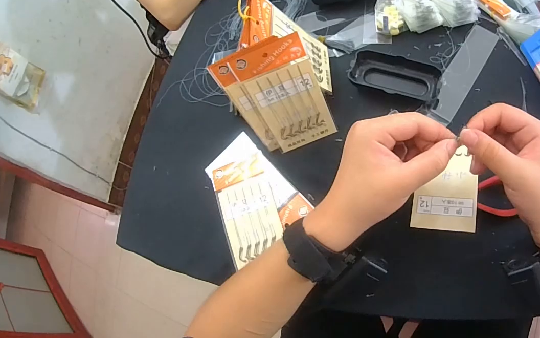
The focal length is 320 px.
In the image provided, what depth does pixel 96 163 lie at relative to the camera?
3.813 feet

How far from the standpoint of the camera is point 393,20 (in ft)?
1.20

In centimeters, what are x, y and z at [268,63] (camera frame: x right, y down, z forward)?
(-0.4, -9.9, 29.0)

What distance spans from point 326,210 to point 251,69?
0.15 metres

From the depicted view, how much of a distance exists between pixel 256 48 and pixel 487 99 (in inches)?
11.03

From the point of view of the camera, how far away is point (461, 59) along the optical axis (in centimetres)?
33.5

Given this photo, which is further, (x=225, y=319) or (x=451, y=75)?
(x=451, y=75)

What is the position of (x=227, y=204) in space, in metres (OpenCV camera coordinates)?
(-0.052, 0.043, 0.383)

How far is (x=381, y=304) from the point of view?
0.29 meters

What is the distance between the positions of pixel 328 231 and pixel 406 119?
11.1cm

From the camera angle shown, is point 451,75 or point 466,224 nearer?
point 466,224

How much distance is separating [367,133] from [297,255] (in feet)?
0.39

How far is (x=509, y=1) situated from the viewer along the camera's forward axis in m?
0.33

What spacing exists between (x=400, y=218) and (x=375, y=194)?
3.59 inches

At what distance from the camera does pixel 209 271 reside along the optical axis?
0.37 meters

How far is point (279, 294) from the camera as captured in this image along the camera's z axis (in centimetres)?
27.7

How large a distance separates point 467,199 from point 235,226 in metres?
0.26

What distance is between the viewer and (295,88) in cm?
31.8

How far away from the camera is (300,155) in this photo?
374 millimetres

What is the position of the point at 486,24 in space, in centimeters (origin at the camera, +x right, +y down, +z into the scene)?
(29.7, -20.6, 33.2)
